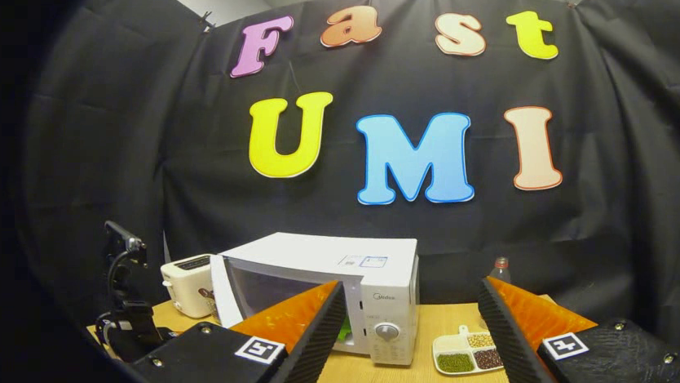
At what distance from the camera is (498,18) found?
2.153 feet

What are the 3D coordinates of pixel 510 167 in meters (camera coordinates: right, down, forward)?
(0.492, -0.074, 0.636)

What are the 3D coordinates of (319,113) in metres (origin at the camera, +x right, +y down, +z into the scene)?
(-0.078, -0.288, 0.827)

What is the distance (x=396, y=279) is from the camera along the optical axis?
0.39 metres

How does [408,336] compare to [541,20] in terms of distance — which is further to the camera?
[541,20]

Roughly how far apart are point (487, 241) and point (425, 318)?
1.012 ft

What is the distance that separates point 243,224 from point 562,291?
1.09 m

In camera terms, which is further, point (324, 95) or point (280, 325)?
point (324, 95)

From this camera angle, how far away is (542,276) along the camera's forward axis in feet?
1.87

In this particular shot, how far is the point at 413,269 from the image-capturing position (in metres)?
0.47

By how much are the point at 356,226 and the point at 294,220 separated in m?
0.20

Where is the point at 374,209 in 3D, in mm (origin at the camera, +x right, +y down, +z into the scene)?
(100, 60, 759)

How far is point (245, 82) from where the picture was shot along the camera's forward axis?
930 millimetres

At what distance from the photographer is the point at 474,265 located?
2.144 ft

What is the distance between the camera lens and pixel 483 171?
665 mm

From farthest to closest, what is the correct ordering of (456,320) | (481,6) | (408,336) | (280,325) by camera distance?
(481,6), (456,320), (408,336), (280,325)

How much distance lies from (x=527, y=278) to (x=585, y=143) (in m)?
0.53

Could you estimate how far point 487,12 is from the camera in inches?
26.48

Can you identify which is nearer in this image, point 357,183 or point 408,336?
point 408,336

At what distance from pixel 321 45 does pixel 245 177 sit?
61.6cm

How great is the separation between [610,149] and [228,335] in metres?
0.99

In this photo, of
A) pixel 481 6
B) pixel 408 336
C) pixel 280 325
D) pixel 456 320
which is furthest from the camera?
pixel 481 6

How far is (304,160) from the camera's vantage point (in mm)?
827
